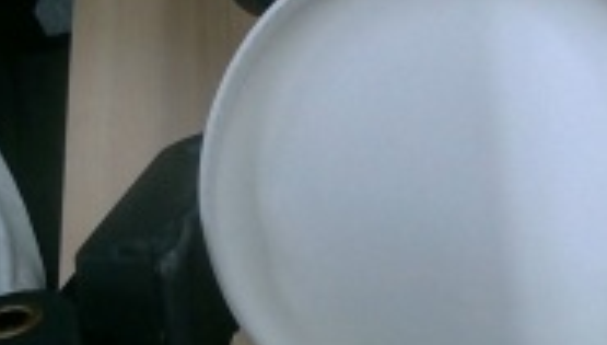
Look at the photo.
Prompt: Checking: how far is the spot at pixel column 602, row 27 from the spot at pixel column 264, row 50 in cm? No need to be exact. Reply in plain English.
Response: ~4 cm

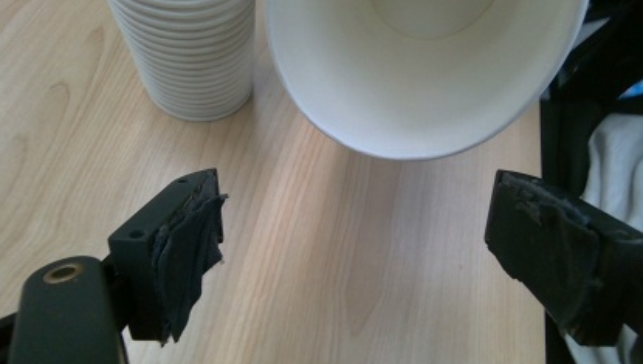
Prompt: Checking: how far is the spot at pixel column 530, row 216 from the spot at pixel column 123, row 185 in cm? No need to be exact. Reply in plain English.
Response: ~21 cm

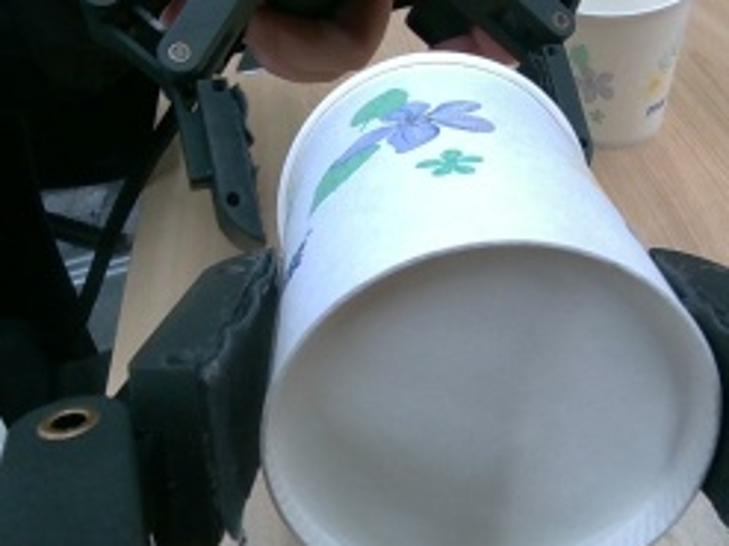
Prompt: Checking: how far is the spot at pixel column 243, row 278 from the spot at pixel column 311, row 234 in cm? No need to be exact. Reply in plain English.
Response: ~1 cm

